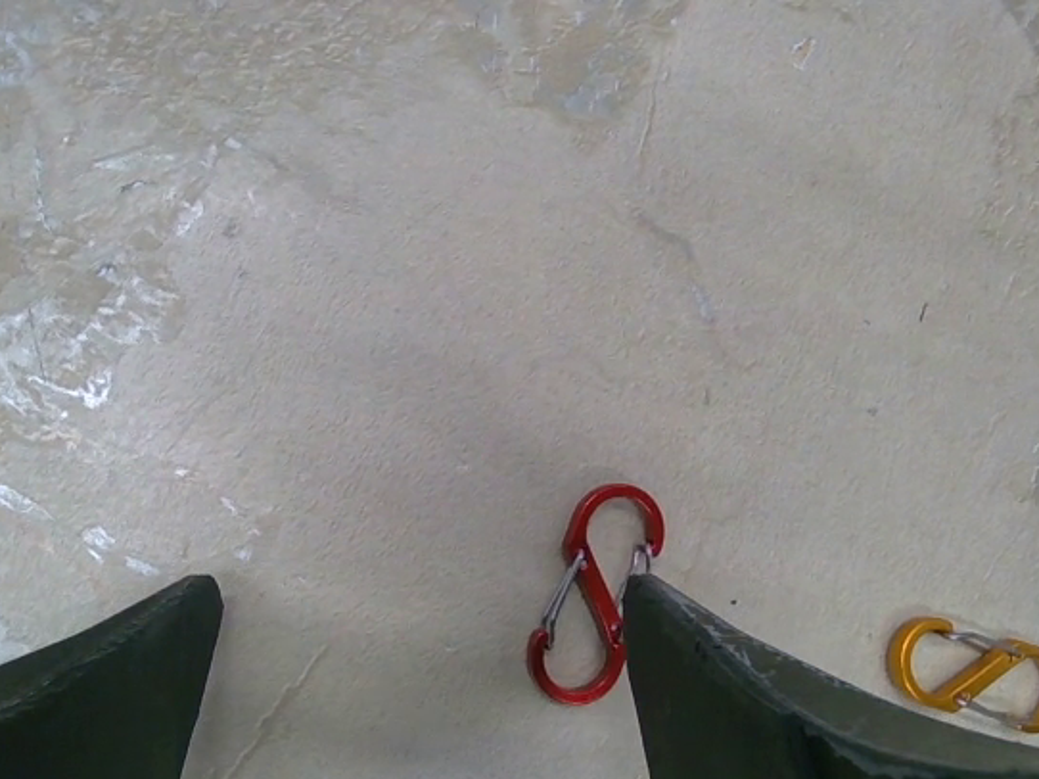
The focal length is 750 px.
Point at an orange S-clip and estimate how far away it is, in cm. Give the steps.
Position in the image: (1001, 657)
Endpoints: (968, 707), (988, 637)
Size in pixels = √((988 − 968)² + (707 − 637)²) = 73 px
True size ≈ 1.9 cm
Distance from the camera = focal length × true size / size in pixels = 750 × 1.9 / 73 = 19.5 cm
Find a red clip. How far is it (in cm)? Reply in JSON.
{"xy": [585, 570], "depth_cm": 17.1}
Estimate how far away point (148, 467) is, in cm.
15.7
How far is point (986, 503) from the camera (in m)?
0.195
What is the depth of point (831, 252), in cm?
19.0
